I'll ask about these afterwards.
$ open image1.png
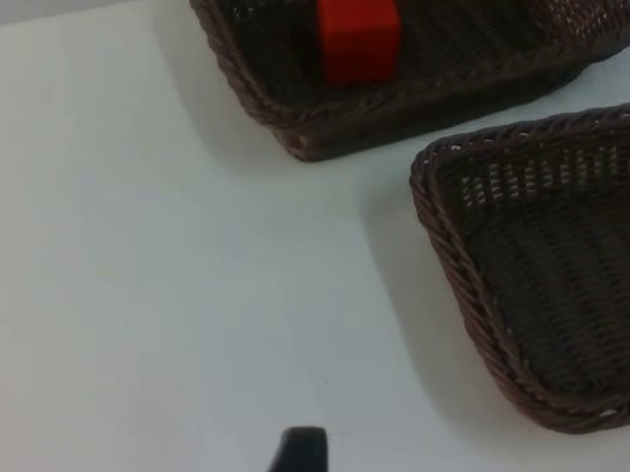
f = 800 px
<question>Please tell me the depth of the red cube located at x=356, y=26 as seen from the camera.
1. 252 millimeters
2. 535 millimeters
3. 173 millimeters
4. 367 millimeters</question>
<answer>2. 535 millimeters</answer>
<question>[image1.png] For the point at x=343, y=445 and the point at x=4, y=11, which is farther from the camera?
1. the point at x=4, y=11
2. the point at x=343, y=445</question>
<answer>1. the point at x=4, y=11</answer>
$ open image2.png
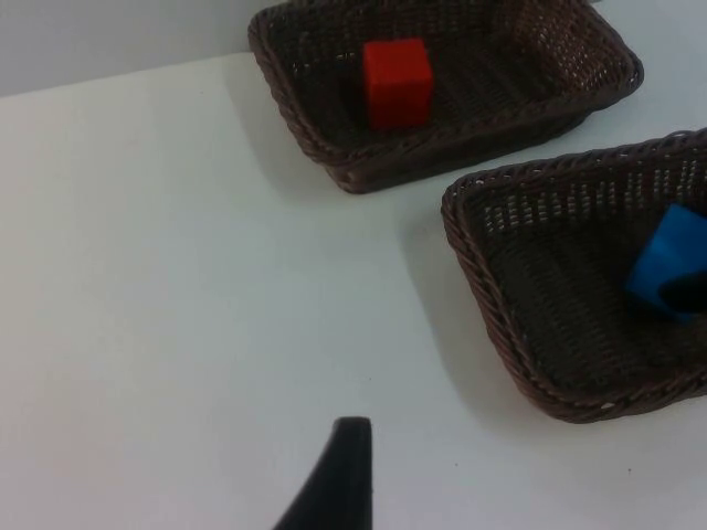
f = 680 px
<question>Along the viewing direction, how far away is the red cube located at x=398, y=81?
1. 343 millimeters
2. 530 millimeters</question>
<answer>2. 530 millimeters</answer>
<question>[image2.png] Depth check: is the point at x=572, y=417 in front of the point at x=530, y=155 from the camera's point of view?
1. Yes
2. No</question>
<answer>1. Yes</answer>
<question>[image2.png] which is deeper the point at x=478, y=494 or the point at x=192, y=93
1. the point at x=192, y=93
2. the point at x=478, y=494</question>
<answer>1. the point at x=192, y=93</answer>
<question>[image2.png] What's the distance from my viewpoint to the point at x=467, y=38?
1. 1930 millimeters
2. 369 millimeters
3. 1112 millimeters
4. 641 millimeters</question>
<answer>4. 641 millimeters</answer>
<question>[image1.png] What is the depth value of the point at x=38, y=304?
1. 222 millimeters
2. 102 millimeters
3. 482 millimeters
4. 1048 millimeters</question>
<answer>3. 482 millimeters</answer>
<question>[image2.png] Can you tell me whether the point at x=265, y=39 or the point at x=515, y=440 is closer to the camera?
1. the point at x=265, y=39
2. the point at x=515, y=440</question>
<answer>2. the point at x=515, y=440</answer>
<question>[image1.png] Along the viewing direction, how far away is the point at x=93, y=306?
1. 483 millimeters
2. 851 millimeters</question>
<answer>1. 483 millimeters</answer>
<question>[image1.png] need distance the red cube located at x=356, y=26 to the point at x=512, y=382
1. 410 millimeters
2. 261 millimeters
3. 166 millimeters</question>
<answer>2. 261 millimeters</answer>
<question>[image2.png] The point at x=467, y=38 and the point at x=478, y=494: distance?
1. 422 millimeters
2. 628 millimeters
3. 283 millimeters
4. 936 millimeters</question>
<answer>1. 422 millimeters</answer>
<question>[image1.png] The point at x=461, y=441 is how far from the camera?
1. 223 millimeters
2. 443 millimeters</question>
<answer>2. 443 millimeters</answer>
